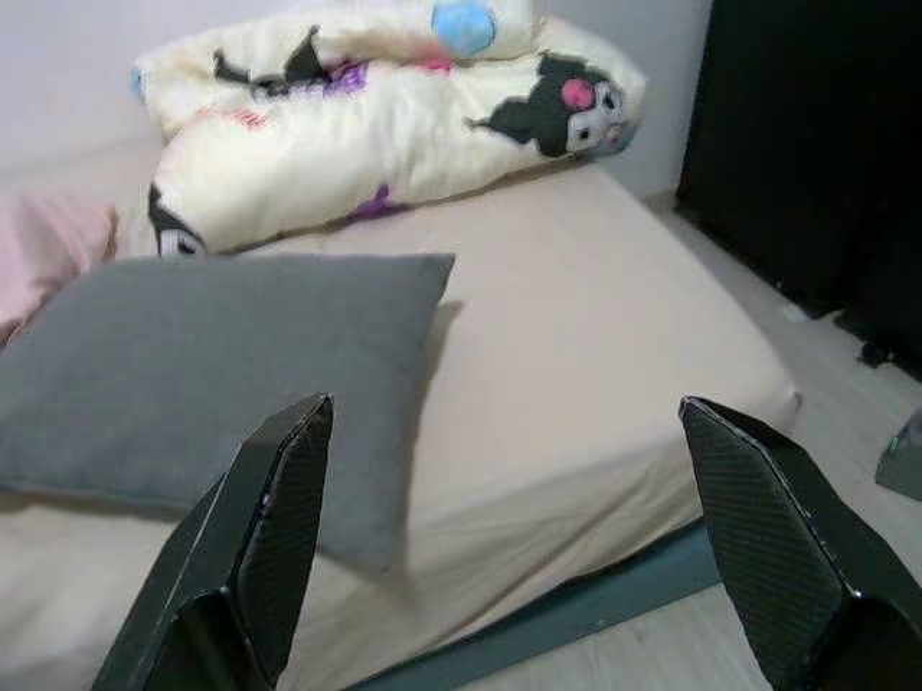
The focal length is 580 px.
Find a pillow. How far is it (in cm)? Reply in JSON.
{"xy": [218, 375], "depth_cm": 44.0}
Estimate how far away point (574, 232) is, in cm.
73.7
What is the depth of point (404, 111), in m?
0.74
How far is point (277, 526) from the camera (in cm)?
7.9
